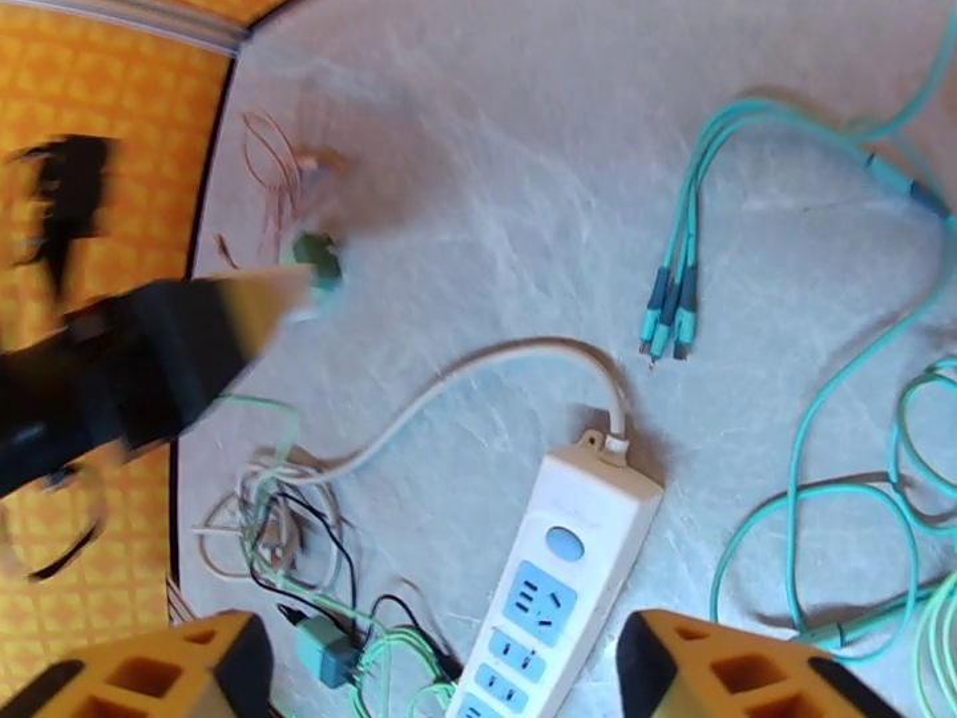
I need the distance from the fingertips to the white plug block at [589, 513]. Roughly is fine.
144 millimetres
